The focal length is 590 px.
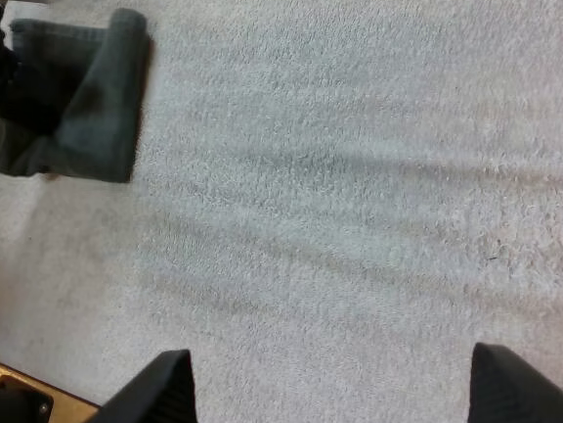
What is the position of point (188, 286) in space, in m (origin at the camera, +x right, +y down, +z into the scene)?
(-0.071, 0.057, 0.457)

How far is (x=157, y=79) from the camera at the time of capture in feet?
1.78

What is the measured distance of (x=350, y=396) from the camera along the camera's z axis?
0.36m

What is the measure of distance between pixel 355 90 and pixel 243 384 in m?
0.22

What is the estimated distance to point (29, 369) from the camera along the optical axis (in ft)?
1.75

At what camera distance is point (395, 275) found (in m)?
0.37

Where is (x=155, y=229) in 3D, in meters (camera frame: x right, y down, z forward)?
(-0.103, 0.015, 0.493)

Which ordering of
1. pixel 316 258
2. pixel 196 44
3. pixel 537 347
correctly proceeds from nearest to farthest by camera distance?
pixel 537 347 < pixel 316 258 < pixel 196 44

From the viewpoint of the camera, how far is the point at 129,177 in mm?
529

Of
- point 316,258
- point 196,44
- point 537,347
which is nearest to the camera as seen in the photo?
point 537,347

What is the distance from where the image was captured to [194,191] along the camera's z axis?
1.577 feet

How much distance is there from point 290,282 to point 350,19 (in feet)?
0.65

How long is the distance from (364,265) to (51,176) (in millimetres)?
354

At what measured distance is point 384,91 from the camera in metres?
0.41

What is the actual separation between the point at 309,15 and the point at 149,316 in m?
0.27

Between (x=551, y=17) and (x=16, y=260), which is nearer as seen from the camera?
(x=551, y=17)

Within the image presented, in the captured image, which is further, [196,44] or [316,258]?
[196,44]

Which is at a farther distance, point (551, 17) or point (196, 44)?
point (196, 44)

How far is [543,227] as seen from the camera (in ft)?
1.07

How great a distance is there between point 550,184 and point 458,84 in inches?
3.52

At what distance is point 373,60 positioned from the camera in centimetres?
41.9

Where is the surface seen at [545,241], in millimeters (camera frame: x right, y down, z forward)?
(144, 16, 322)

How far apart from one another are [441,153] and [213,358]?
213 millimetres
